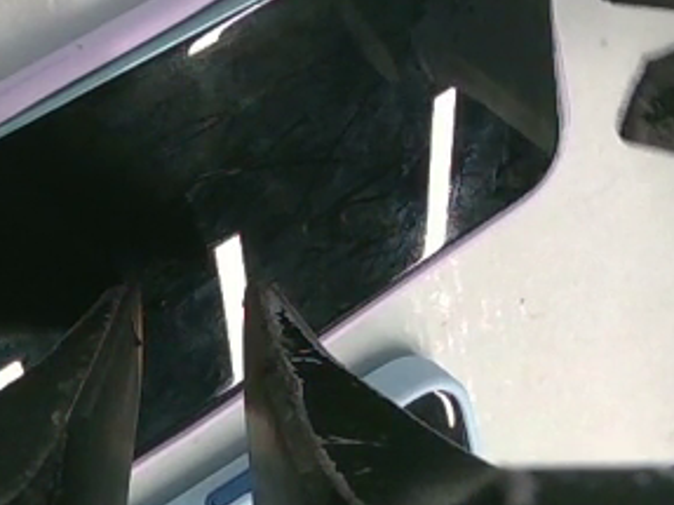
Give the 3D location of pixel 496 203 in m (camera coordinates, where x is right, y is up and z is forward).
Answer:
(0.032, 0.010, 0.195)

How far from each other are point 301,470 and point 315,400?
16 mm

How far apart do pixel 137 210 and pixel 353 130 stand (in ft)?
0.139

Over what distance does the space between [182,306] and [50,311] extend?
0.025 meters

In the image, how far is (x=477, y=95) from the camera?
177 mm

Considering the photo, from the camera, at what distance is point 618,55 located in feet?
0.712

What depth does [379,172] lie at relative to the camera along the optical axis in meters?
0.173

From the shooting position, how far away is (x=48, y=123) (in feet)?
0.433

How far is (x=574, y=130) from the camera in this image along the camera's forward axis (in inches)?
8.61

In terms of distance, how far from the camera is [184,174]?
149 millimetres

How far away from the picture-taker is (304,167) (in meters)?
0.163

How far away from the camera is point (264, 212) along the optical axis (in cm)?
16.2

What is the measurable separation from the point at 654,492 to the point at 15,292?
0.397 ft

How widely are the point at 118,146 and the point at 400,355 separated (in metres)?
0.097

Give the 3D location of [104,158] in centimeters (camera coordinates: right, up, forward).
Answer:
(-3.6, 1.5, 14.0)

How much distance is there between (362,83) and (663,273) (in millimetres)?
135

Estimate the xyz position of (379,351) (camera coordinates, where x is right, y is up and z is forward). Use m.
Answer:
(0.009, -0.022, 0.210)

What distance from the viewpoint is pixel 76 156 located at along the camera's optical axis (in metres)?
0.137
